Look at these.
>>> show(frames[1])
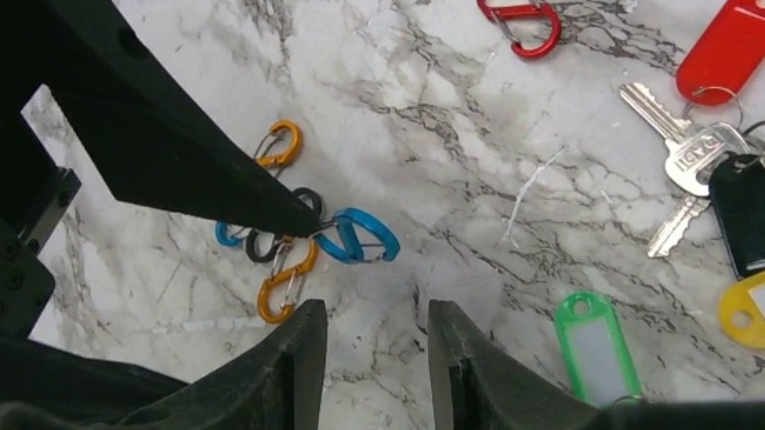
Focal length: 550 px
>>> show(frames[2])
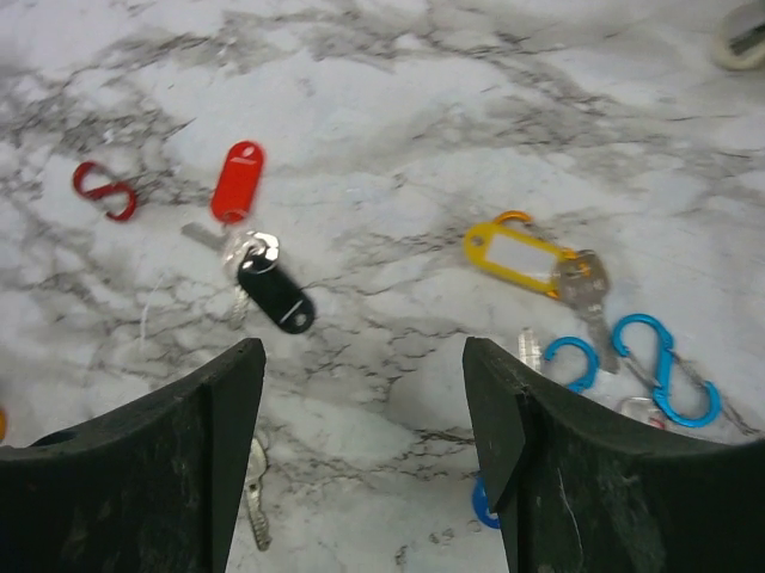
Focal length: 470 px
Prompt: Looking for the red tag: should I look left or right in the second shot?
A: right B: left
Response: B

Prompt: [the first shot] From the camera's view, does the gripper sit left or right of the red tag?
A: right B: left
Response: B

